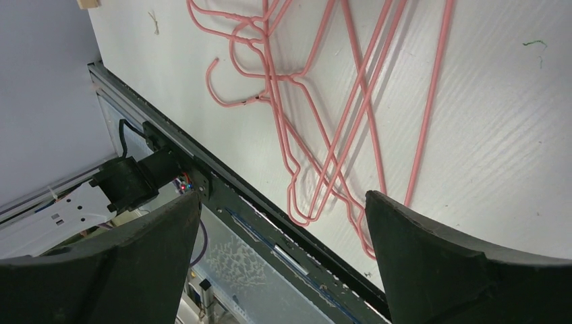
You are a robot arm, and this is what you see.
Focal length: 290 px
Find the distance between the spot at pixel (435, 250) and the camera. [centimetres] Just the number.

8.0

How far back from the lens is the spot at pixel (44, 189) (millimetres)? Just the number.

731

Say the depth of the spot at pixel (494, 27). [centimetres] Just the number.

17.5

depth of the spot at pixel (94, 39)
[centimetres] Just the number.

62.6

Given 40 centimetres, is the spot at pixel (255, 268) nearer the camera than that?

no

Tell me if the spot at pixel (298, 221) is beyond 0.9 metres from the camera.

no

